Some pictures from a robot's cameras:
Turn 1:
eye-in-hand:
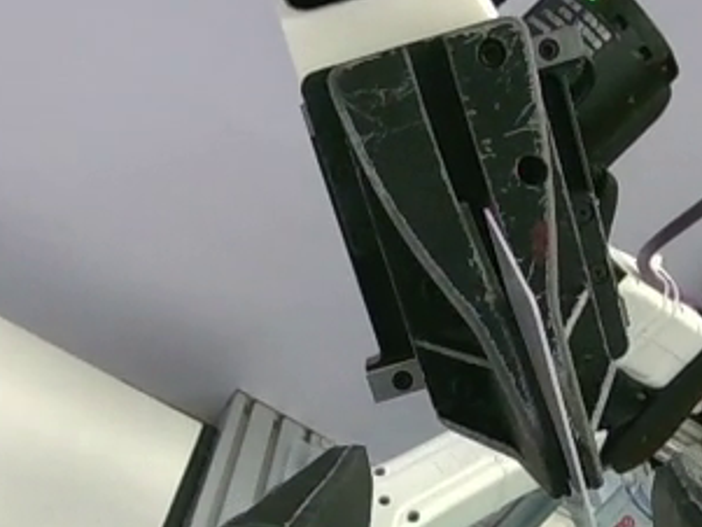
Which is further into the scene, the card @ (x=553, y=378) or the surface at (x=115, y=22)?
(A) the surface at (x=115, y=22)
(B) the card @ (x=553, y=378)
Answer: A
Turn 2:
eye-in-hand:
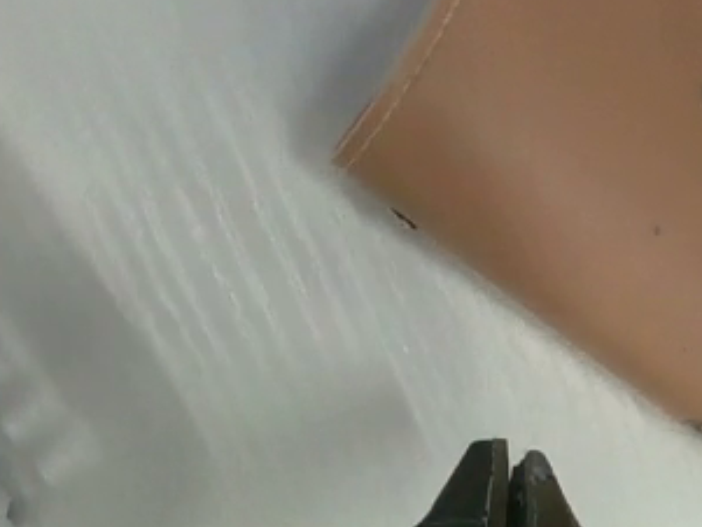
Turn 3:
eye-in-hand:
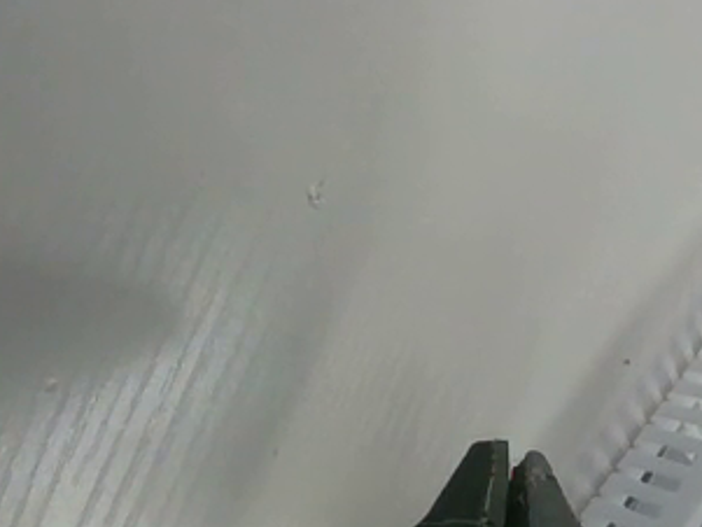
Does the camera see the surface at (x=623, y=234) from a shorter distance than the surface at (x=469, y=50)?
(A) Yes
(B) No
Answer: B
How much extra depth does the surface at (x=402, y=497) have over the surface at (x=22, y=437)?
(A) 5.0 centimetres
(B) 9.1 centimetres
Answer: A
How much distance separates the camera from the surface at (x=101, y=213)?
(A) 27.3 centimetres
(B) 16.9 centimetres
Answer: B
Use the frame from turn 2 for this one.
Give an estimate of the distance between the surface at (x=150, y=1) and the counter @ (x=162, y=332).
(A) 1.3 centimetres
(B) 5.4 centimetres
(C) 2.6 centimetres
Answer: B
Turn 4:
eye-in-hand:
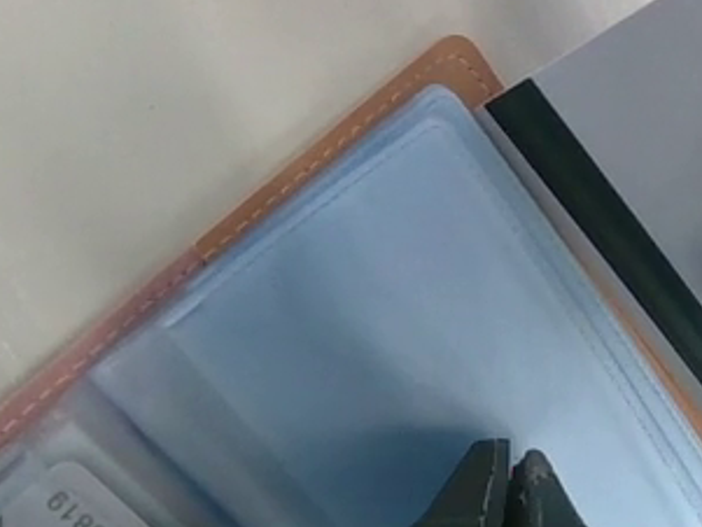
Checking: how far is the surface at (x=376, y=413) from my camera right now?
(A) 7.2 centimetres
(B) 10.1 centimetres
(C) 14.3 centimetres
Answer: C
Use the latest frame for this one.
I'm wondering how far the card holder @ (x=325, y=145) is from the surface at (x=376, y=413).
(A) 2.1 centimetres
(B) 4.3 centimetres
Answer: B
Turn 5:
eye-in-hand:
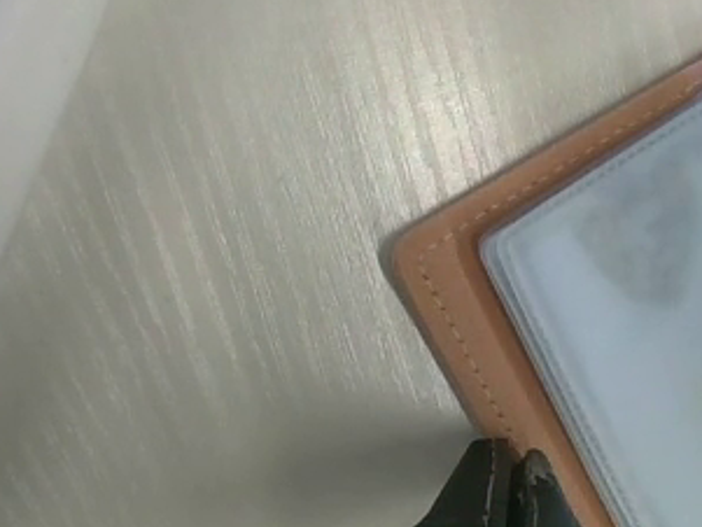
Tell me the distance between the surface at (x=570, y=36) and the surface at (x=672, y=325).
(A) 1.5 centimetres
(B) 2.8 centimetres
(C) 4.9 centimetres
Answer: C
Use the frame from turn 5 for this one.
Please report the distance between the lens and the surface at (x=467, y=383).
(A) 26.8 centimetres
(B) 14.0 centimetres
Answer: B
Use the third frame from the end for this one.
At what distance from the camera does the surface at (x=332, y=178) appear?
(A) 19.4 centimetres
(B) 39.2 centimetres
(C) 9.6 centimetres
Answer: A
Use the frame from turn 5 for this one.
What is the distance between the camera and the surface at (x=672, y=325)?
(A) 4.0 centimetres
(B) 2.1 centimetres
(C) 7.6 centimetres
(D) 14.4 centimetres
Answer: D
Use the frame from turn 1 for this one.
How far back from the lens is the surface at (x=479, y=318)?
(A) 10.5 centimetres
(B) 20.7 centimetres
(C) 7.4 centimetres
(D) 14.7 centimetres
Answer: B
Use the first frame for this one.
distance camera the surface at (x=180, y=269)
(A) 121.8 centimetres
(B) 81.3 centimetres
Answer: B
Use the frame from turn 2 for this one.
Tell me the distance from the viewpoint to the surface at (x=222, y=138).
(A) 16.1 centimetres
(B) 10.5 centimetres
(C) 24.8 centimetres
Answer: A
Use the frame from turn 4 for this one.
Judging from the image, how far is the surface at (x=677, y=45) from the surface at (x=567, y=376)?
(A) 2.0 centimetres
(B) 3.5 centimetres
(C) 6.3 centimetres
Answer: C
